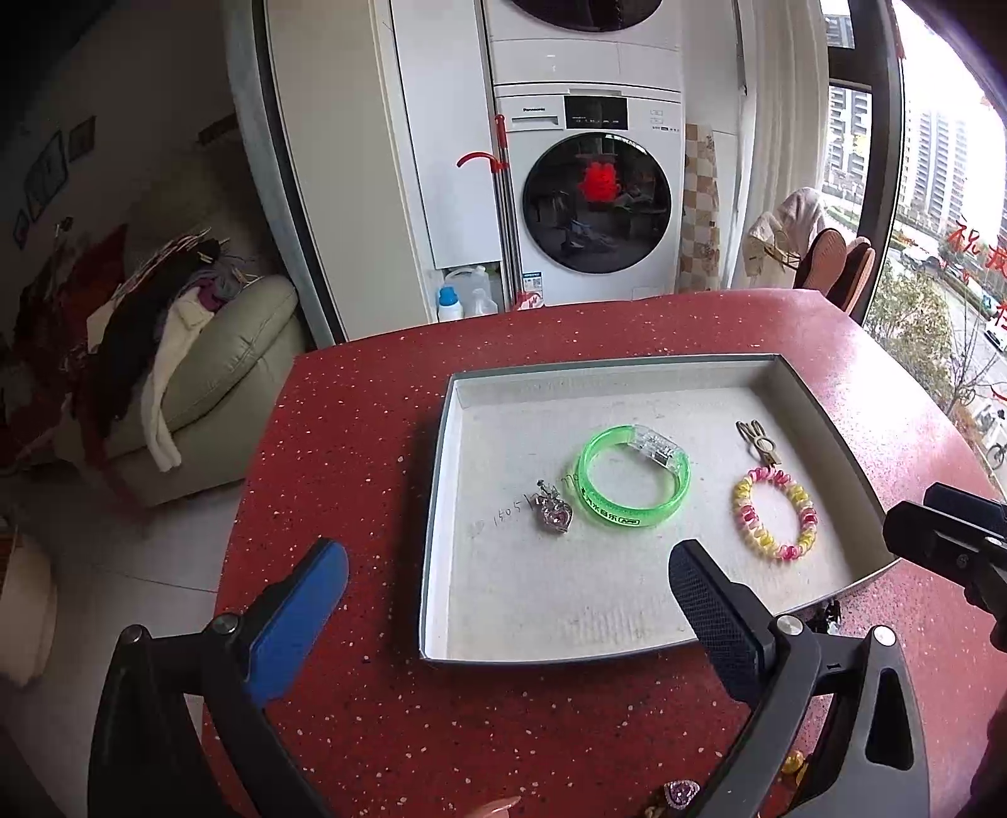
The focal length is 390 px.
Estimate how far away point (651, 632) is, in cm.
17.7
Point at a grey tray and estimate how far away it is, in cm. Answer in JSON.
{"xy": [441, 504], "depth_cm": 22.7}
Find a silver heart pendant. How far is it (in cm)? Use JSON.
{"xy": [556, 513], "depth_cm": 23.0}
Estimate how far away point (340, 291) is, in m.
0.929
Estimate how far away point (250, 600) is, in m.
0.210
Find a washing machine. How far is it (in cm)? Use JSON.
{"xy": [592, 202], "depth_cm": 104.5}
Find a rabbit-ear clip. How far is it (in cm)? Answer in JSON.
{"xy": [760, 442], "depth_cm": 25.3}
